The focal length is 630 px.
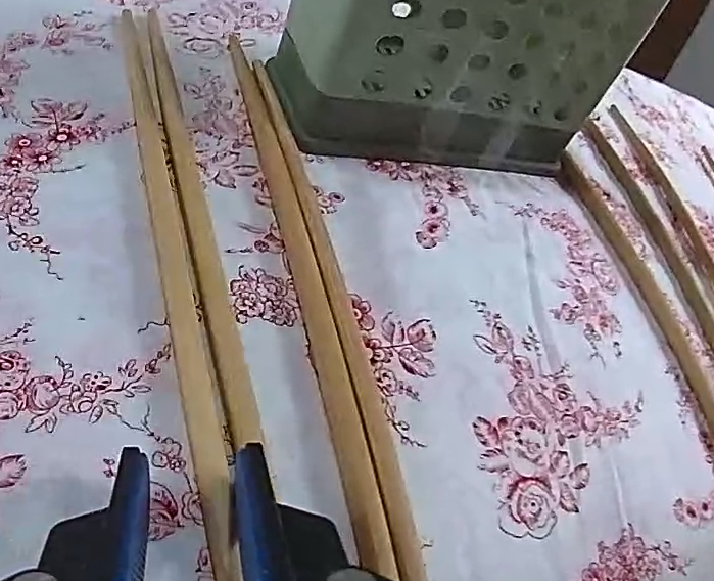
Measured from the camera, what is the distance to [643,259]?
0.249 meters

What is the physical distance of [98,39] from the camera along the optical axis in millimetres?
213

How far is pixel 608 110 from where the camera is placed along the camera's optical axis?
13.93 inches

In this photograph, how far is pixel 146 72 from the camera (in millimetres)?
208

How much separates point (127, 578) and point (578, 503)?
0.433ft

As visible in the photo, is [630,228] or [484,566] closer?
[484,566]

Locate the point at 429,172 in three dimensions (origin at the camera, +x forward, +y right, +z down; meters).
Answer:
(0.233, 0.028, -0.044)

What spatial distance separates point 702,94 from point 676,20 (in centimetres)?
24.0

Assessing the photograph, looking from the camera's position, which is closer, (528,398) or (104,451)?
(104,451)

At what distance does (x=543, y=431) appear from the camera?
176mm

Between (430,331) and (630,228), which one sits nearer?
(430,331)

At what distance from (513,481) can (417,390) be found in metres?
0.036

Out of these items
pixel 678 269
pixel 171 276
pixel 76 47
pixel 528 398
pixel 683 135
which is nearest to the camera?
pixel 171 276

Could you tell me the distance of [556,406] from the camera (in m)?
0.183

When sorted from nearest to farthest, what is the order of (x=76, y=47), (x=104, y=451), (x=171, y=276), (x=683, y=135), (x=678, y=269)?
(x=104, y=451) → (x=171, y=276) → (x=76, y=47) → (x=678, y=269) → (x=683, y=135)

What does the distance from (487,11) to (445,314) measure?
0.097m

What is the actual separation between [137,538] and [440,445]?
90 millimetres

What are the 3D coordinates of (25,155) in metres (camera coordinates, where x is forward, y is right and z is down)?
(0.166, -0.097, -0.041)

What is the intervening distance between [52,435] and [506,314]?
0.139 metres

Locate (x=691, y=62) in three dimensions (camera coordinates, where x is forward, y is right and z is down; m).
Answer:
(1.775, 1.146, -0.723)

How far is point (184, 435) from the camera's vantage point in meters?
0.134

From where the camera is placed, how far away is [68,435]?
12.3 cm

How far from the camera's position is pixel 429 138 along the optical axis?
9.00 inches
